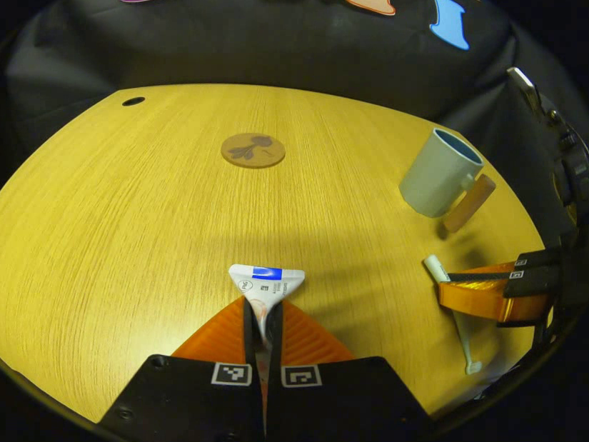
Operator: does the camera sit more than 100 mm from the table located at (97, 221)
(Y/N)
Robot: Y
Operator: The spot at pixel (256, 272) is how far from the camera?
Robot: 152 mm
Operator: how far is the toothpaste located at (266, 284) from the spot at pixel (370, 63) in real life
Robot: 646 mm
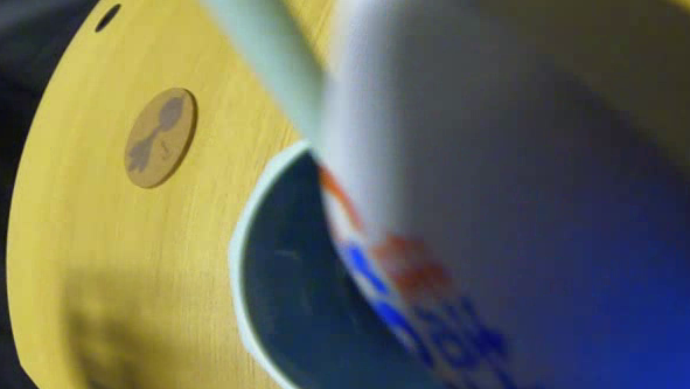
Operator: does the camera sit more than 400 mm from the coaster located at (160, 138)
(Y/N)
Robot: N
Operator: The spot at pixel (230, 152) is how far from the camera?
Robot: 212 mm
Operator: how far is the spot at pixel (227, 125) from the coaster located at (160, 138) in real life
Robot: 68 mm
